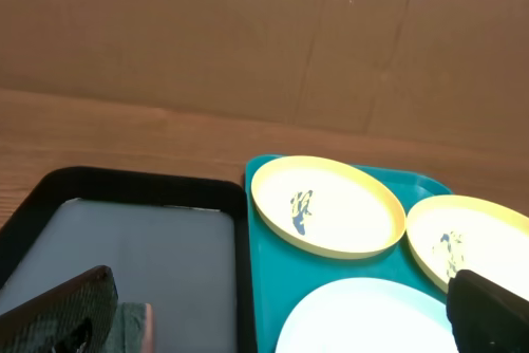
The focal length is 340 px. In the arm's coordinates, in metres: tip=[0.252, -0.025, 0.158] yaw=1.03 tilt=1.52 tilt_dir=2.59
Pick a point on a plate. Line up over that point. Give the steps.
Plate: pixel (468, 233)
Going straight down, the gripper lands: below the image
Error right in the image ~ 0.266 m
Error up in the image ~ 0.261 m
Image right, in the arm's axes = (cos(yaw), sin(yaw)) = (cos(1.03), sin(1.03)) = (0.515, 0.857)
Image up, in the arm's axes = (-sin(yaw), cos(yaw)) = (-0.857, 0.515)
Move = error right * image right + error up * image up = 0.266 * (0.515, 0.857) + 0.261 * (-0.857, 0.515) = (-0.087, 0.362) m
Target = tip + move = (0.252, -0.025) + (-0.087, 0.362) = (0.165, 0.337) m
Distance to move = sqrt((-0.087)**2 + 0.362**2) = 0.372 m
Lined up to begin with (within 0.02 m)? 0.372 >= 0.02, so no
